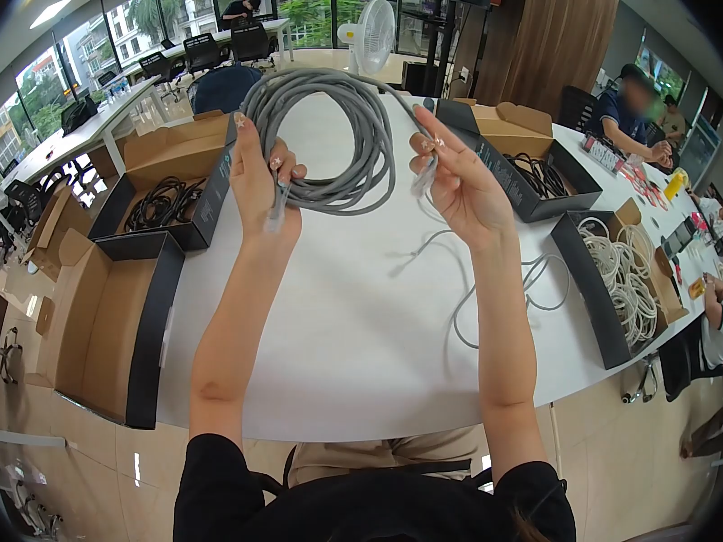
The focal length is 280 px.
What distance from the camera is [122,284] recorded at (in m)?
0.410

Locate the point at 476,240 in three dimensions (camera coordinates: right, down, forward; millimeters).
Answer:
(103, -27, 232)

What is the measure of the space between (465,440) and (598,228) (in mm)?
602

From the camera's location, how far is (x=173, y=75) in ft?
8.356

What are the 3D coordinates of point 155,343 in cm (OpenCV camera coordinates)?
(-33.3, 11.9, 34.7)

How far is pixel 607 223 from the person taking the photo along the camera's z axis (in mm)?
463

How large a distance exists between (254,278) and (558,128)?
50.14 inches

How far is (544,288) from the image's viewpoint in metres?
0.451

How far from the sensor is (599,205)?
606 mm

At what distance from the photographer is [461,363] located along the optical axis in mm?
384

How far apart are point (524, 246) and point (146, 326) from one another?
2.311 feet

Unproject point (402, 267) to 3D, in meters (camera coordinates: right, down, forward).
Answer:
(0.069, -0.006, 0.464)

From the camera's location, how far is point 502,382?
0.275 meters

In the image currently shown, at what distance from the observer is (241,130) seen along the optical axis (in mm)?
180

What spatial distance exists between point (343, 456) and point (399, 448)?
0.122m

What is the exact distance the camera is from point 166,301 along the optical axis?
15.23 inches
